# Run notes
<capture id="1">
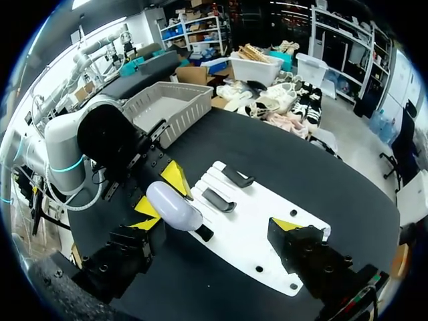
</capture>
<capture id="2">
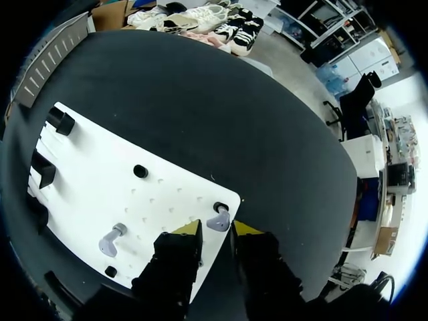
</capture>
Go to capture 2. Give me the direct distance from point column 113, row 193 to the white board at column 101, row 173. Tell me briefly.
Approximately 2.4 centimetres.

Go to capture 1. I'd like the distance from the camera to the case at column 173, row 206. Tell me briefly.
About 9.9 centimetres from the camera.

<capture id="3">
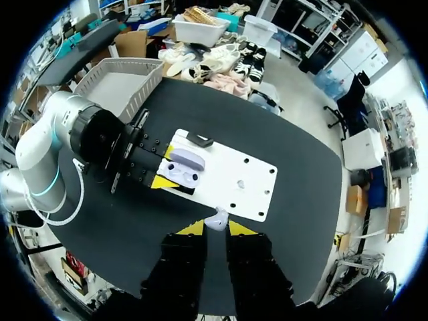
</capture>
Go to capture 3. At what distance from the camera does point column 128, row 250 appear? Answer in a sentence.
I'd estimate 26.7 centimetres.

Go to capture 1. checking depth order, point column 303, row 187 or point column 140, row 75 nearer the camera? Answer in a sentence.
The closer one is point column 303, row 187.

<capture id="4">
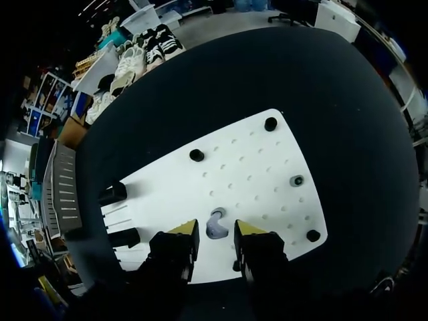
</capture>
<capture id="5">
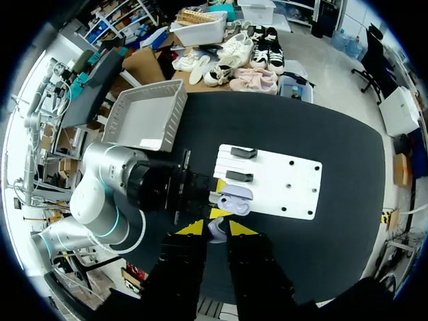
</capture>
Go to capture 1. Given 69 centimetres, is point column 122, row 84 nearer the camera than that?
No.

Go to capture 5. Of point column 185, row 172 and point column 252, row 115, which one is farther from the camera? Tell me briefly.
Point column 252, row 115.

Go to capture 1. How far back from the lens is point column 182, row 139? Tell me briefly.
Estimated at 39.3 centimetres.

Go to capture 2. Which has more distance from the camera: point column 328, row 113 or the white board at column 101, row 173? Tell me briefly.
Farther: point column 328, row 113

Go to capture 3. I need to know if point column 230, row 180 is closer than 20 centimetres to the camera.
No.

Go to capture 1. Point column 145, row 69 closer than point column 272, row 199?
No.

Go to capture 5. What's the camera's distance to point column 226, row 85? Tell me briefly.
69.9 centimetres from the camera.

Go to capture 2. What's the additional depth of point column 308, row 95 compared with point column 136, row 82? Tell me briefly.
Something like 126.8 centimetres.

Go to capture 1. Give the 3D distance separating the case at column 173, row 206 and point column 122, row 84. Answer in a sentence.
The distance is about 168.8 centimetres.

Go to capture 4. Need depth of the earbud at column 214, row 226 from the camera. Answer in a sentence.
The depth is 9.9 centimetres.

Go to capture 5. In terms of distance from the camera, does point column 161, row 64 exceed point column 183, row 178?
Yes.

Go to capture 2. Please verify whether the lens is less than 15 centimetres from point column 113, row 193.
Yes.

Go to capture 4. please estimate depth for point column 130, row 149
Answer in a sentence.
It's about 18.2 centimetres away.

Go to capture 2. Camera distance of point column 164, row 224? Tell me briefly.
11.7 centimetres.

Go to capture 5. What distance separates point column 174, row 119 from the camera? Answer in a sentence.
Its depth is about 40.6 centimetres.

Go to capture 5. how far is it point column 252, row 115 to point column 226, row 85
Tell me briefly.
Roughly 44.2 centimetres.

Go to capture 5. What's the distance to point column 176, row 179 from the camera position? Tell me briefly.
Roughly 22.4 centimetres.

